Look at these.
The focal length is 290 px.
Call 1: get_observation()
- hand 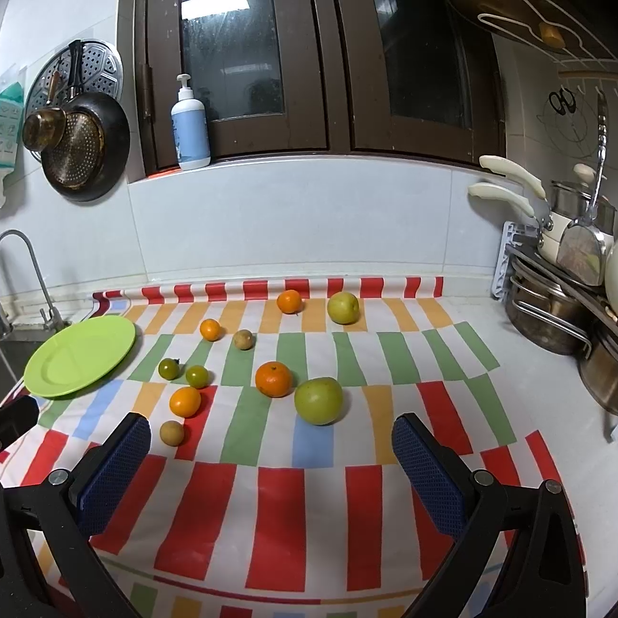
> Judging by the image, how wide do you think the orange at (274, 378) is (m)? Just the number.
0.043
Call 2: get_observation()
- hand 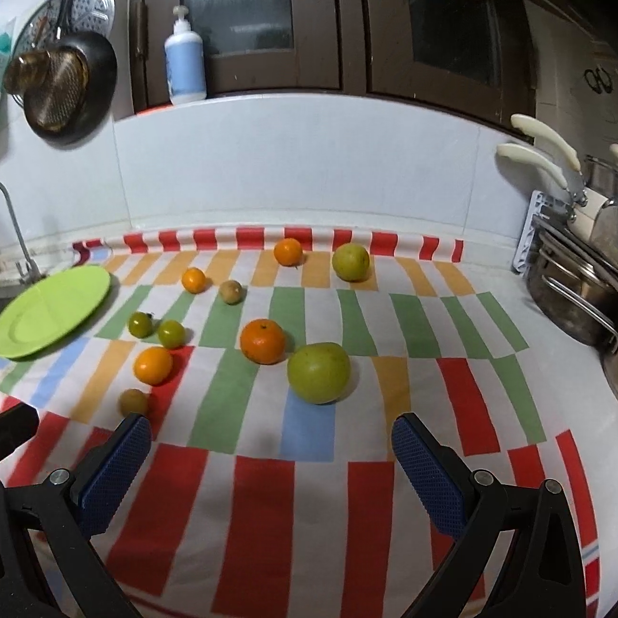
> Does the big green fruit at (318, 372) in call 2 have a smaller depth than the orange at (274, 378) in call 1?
Yes
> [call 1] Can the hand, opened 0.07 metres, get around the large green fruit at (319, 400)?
Yes
